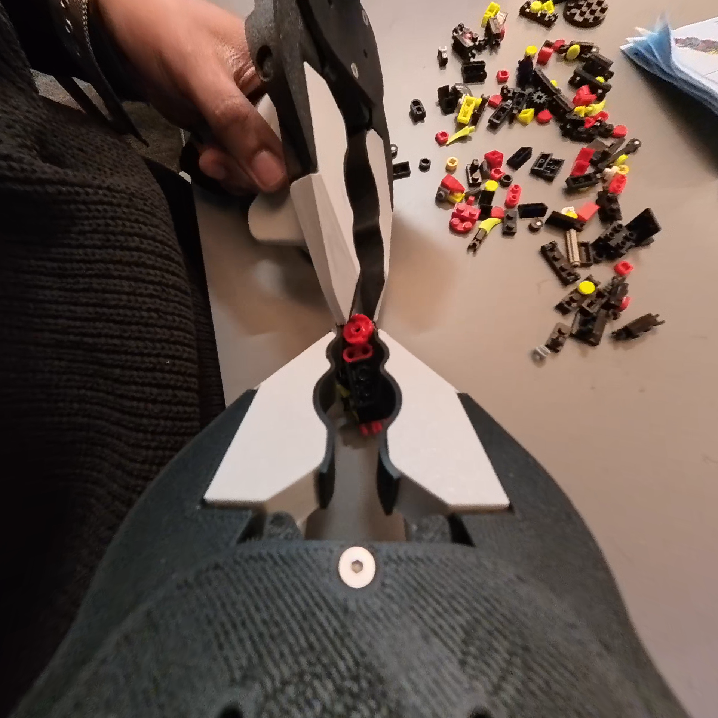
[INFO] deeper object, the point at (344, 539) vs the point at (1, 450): point at (344, 539)
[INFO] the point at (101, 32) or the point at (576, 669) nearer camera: point at (576, 669)
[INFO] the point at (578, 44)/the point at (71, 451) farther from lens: point at (578, 44)
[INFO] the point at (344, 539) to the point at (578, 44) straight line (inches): 14.5
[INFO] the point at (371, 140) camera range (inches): 6.3
